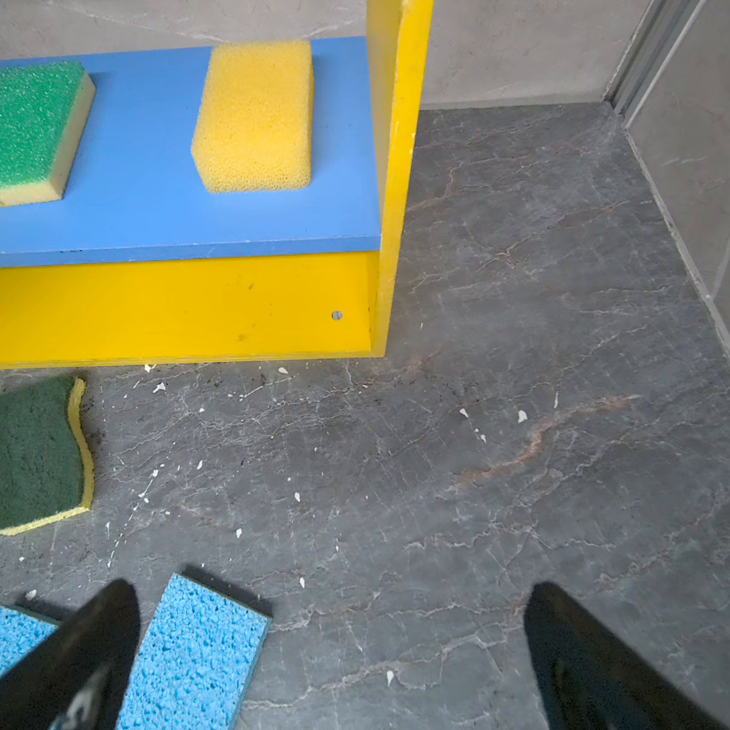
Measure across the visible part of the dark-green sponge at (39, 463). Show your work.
Real size ≈ 11.1 cm
Opposite edges: (38, 382), (41, 525)
Size in pixels = sqrt((41 - 38)^2 + (525 - 382)^2) = 143 px
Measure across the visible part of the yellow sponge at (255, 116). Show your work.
Real size ≈ 7.2 cm
Opposite edges: (197, 119), (312, 114)
Size in pixels = sqrt((312 - 197)^2 + (119 - 114)^2) = 115 px
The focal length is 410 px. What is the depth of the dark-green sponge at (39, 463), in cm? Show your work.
Depth = focal length * real size / size in pixels = 410 * 11.1 / 143 = 31.8 cm
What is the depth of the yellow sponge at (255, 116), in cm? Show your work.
Depth = focal length * real size / size in pixels = 410 * 7.2 / 115 = 25.7 cm
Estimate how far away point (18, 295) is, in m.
0.400
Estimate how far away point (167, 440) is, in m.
0.346
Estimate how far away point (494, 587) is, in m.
0.292
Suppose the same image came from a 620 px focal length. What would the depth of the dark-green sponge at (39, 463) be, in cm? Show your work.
Depth = focal length * real size / size in pixels = 620 * 11.1 / 143 = 48.1 cm
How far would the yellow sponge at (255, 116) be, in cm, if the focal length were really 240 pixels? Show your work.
Depth = focal length * real size / size in pixels = 240 * 7.2 / 115 = 15.0 cm
